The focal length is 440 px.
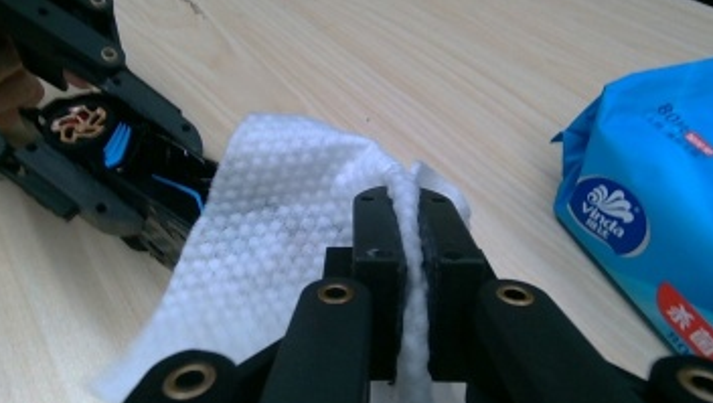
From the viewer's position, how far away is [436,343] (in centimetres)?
7.8

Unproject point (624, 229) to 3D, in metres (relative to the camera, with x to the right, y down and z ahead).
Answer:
(0.101, 0.011, 0.165)

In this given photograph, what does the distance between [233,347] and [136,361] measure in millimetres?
41

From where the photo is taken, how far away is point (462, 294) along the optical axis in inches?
2.97

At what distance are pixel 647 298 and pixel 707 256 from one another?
3.0 cm

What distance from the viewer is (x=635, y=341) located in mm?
170

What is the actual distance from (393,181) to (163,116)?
0.301 ft

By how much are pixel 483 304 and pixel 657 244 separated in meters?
0.122

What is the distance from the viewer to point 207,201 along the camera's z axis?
5.51 inches

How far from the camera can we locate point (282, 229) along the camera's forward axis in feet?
0.422

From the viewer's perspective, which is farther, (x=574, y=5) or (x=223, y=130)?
(x=574, y=5)

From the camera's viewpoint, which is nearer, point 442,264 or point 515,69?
point 442,264

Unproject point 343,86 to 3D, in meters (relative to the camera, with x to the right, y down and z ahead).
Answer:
(-0.008, -0.070, 0.266)

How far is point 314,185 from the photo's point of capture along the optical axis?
122 mm

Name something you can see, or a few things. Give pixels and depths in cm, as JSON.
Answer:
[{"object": "wet wipe", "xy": [278, 221], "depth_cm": 12.9}]

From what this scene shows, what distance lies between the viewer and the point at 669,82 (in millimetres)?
169

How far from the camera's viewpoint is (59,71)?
0.174 m
